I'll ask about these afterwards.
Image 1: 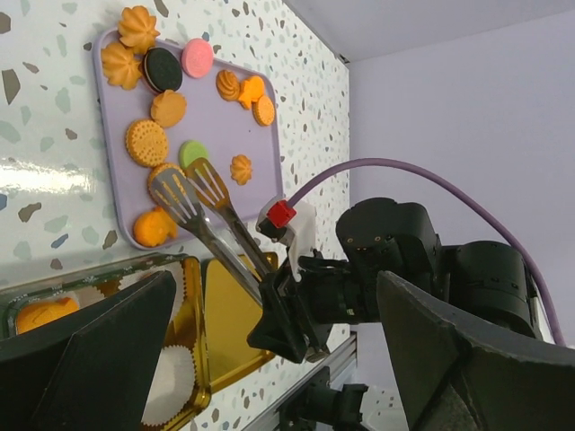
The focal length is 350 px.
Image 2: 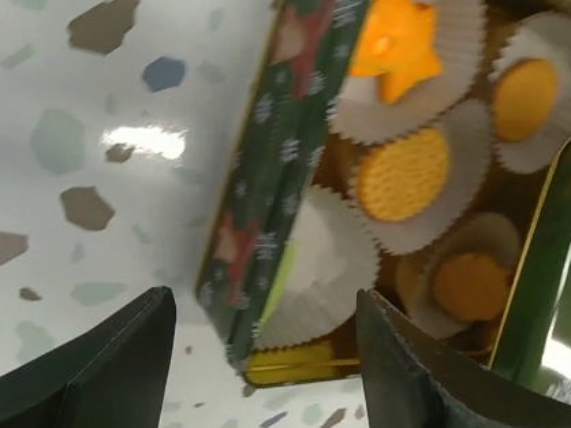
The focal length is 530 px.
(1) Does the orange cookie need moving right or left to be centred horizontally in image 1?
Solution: right
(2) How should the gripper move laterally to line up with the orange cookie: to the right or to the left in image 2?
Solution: right
